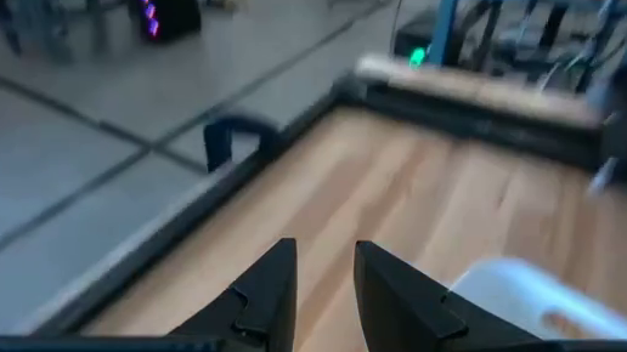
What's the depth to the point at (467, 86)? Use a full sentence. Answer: In this image, the depth of the point at (467, 86) is roughly 0.60m.
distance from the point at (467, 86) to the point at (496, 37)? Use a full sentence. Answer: A straight line from the point at (467, 86) to the point at (496, 37) would be 1.89m long.
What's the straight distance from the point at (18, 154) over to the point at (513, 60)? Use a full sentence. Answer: The point at (18, 154) and the point at (513, 60) sit about 2.59m from each other.
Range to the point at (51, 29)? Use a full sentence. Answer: The distance between the lens and the point at (51, 29) is 3.02m.
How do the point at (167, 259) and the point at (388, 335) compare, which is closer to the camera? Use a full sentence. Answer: Of the point at (167, 259) and the point at (388, 335), the camera is closer to the point at (388, 335).
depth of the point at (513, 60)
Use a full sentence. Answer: Along the camera's viewing axis, the point at (513, 60) is 2.04m out.
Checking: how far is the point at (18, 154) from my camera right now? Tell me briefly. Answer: The camera is separated from the point at (18, 154) by 1.99m.
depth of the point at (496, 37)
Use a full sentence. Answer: The camera sees the point at (496, 37) at a depth of 2.21m.
